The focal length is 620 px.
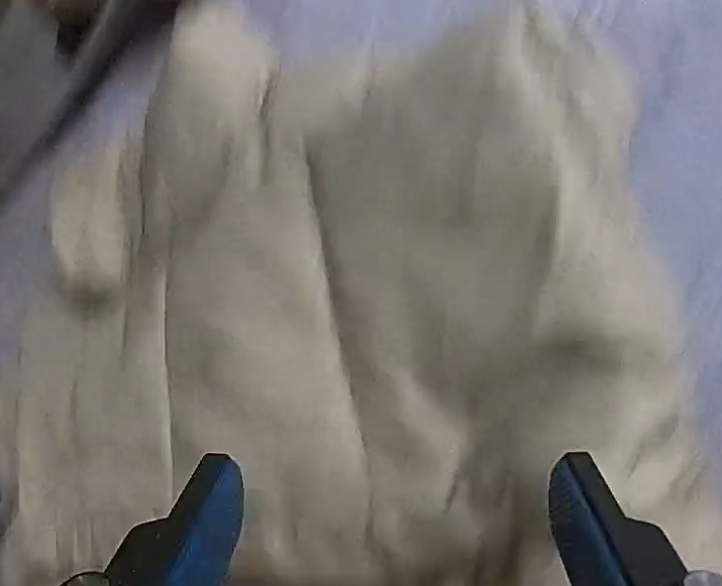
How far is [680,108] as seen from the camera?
164mm

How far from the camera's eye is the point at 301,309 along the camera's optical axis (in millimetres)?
212

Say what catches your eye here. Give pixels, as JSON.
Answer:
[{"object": "jacket", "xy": [410, 327]}]

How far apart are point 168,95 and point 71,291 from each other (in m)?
0.151

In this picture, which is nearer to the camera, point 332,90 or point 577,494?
point 577,494

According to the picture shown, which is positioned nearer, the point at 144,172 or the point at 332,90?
the point at 332,90

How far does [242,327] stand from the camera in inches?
9.07

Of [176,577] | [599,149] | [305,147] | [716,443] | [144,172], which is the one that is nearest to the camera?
[176,577]

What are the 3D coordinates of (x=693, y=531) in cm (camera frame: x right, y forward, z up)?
(7.8, 12.4, -5.7)

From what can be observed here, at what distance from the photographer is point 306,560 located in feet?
0.561

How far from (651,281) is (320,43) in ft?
0.748

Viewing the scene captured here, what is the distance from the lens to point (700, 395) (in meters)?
0.140

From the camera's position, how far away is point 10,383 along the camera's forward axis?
1.354 ft

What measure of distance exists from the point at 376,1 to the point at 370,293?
175mm

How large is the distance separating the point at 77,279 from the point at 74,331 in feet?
0.122

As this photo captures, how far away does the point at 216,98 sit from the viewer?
0.937 feet

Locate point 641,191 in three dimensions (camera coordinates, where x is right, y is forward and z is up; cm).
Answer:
(8.2, 16.7, 3.0)

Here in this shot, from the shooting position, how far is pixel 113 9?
53.8cm
